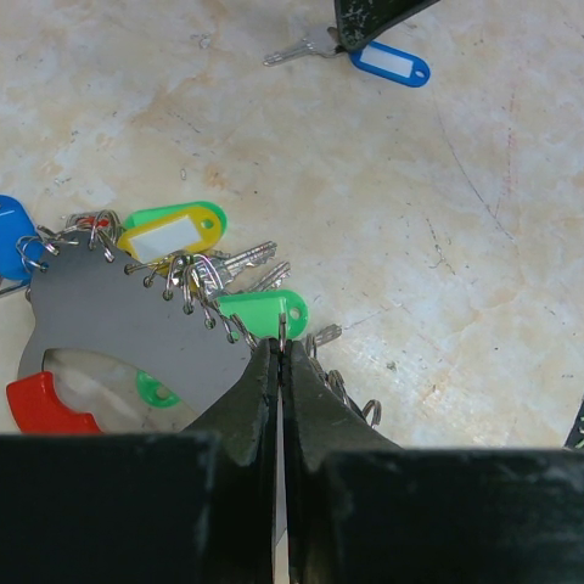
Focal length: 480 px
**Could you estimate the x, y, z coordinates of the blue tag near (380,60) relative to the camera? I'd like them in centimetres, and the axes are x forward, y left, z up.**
(27.2, -5.8, 13.4)

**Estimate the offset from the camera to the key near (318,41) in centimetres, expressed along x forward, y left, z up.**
(27.4, -2.2, 14.6)

